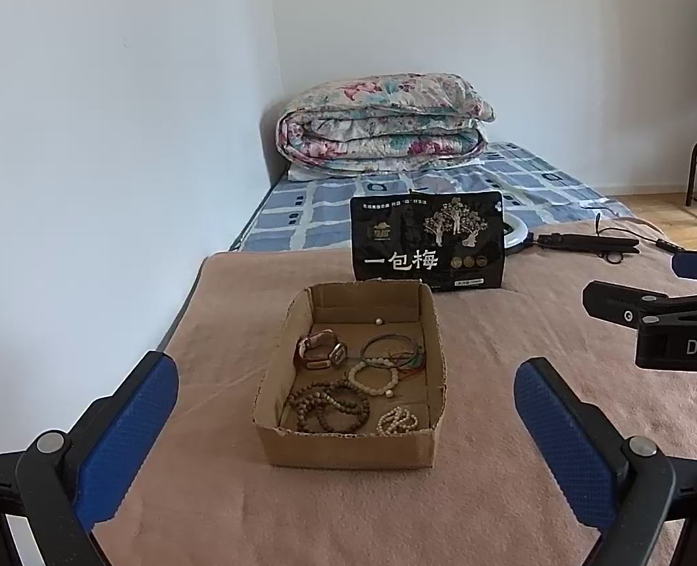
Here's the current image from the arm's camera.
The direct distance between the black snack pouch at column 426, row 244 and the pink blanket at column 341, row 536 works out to 43.4 centimetres.
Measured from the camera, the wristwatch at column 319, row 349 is 51.8 centimetres away.
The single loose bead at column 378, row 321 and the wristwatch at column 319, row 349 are 9.4 centimetres apart.
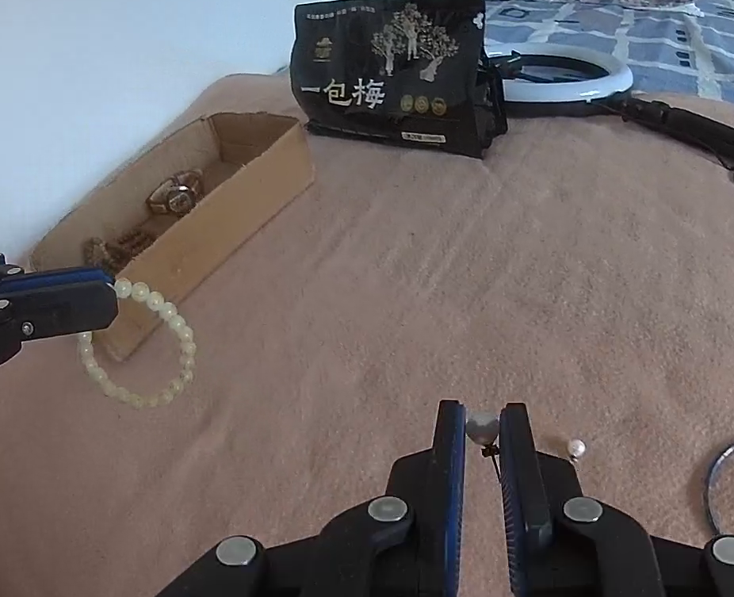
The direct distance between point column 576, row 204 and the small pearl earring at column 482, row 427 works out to 29.4 centimetres.
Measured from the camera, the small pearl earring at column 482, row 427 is 11.8 centimetres away.
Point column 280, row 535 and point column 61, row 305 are 15.1 centimetres apart.
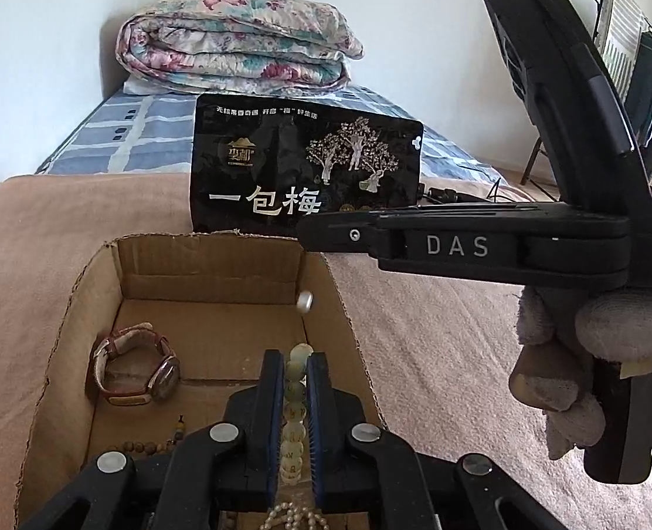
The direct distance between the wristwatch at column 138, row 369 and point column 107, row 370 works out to 2.3 centimetres.
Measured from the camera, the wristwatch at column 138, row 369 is 22.1 centimetres away.
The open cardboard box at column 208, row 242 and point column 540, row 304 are 23.0 centimetres apart.
